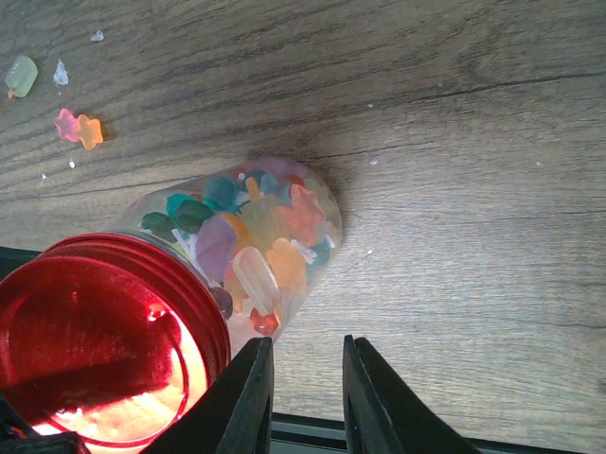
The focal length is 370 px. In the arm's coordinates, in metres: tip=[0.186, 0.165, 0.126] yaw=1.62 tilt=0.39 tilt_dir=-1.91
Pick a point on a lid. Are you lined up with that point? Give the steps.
Lid: pixel (115, 340)
Spot straight below the gripper: (382, 232)
Error right in the picture ≈ -0.045 m
Error up in the picture ≈ 0.007 m (measured parallel to the ground, though from here the point appears below the landing spot)
Picture right, in the arm's axes = (cos(yaw), sin(yaw)) = (cos(1.62), sin(1.62)) = (-0.049, 0.999)
Picture up, in the arm's axes = (-sin(yaw), cos(yaw)) = (-0.999, -0.049)
Move = error right · picture right + error up · picture up = -0.045 · (-0.049, 0.999) + 0.007 · (-0.999, -0.049) = (-0.005, -0.045) m
Goal = tip + move = (0.186, 0.165) + (-0.005, -0.045) = (0.181, 0.120) m
Distance to move = √((-0.005)² + (-0.045)²) = 0.045 m
Lined up (within 0.02 m)? 0.045 ≥ 0.02, so no
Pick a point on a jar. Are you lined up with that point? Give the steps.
Jar: pixel (125, 321)
Spot straight below the gripper: (382, 232)
Error right in the picture ≈ -0.041 m
Error up in the picture ≈ 0.012 m (measured parallel to the ground, though from here the point appears below the landing spot)
Picture right, in the arm's axes = (cos(yaw), sin(yaw)) = (cos(1.62), sin(1.62)) = (-0.049, 0.999)
Picture up, in the arm's axes = (-sin(yaw), cos(yaw)) = (-0.999, -0.049)
Move = error right · picture right + error up · picture up = -0.041 · (-0.049, 0.999) + 0.012 · (-0.999, -0.049) = (-0.010, -0.042) m
Goal = tip + move = (0.186, 0.165) + (-0.010, -0.042) = (0.176, 0.123) m
Distance to move = √((-0.010)² + (-0.042)²) = 0.043 m
Lined up (within 0.02 m)? 0.043 ≥ 0.02, so no
